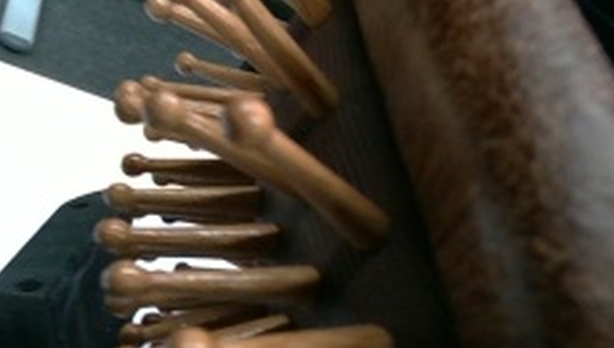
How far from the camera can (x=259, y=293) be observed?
0.071 meters

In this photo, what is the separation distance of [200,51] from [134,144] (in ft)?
4.473

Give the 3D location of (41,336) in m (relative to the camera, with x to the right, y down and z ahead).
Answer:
(-0.037, 0.023, 0.076)

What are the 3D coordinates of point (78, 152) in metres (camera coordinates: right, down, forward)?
(-0.120, -0.011, 0.295)

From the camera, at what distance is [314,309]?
0.241 feet

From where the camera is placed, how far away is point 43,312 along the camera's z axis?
0.076m

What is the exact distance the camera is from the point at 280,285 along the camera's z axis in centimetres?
7.2

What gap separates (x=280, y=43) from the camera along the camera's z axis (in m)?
0.078

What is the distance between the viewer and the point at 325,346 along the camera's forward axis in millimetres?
61

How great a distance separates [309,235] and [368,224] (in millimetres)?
15

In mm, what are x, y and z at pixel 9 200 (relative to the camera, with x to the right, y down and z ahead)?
(-129, 11, 239)

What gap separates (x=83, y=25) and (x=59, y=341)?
1.469 m

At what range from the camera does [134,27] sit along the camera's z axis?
1.523 m

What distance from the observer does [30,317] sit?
0.248 ft

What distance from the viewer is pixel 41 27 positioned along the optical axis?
4.231ft

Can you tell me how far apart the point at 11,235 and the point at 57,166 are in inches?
2.27
